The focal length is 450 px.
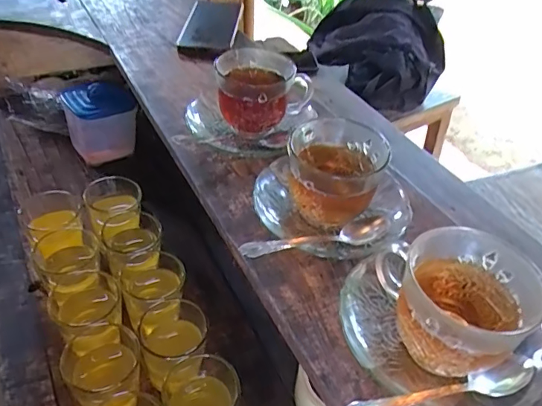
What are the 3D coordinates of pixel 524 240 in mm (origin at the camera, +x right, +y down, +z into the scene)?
(341, 51, 611)

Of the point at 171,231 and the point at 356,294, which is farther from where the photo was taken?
the point at 171,231

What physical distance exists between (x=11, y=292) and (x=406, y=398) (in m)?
0.409

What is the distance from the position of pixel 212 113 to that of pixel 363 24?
72.0 cm

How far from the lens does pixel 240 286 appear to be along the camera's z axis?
52.2cm

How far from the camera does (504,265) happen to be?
30.0 centimetres

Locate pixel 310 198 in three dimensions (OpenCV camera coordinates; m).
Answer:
(0.031, -0.004, 0.366)

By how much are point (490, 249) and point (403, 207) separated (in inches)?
4.14

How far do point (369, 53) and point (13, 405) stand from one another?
0.973 m

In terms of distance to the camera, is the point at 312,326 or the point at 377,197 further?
the point at 377,197

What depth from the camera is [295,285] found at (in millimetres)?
354

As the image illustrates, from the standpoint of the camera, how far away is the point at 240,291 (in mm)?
520

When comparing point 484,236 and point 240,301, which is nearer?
point 484,236

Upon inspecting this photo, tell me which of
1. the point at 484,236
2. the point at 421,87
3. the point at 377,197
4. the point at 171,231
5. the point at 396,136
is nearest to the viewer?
the point at 484,236

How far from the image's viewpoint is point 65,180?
23.59 inches

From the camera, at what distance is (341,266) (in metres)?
0.366

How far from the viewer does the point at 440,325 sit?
0.260m

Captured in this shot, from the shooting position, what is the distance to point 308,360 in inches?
12.24

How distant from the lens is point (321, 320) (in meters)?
0.333

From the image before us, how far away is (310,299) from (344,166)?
13.4 centimetres

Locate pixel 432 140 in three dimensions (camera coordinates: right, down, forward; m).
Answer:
(0.436, -0.168, 1.228)

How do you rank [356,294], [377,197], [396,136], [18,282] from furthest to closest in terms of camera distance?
[396,136]
[18,282]
[377,197]
[356,294]

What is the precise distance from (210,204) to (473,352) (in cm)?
24.6
